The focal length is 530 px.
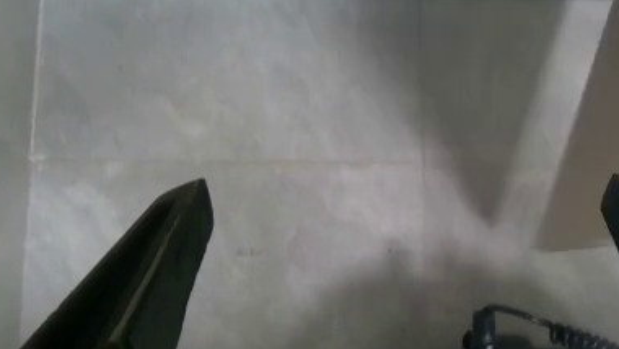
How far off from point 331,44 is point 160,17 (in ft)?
0.838

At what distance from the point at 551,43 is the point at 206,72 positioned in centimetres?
53.7

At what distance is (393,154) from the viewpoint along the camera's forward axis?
2.608 ft

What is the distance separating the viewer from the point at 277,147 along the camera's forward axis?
80.1 centimetres

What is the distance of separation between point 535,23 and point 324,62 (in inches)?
13.44

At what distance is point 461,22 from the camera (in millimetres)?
834

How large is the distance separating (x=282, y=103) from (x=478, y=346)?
456 mm

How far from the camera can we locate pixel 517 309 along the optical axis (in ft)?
2.431

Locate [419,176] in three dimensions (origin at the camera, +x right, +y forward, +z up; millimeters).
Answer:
(164, 787, -4)

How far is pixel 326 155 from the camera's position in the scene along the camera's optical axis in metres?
0.797

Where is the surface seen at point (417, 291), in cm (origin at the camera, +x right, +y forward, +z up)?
(15.7, 75.1, -16.9)

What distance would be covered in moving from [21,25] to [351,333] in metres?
0.618

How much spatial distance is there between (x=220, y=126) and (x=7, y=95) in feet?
0.894

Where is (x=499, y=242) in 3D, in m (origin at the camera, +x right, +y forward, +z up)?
(0.282, 0.763, -0.100)

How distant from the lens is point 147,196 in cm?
78.2

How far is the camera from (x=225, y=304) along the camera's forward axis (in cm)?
75.4

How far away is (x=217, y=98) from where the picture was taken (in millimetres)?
815

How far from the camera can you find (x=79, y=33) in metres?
0.832
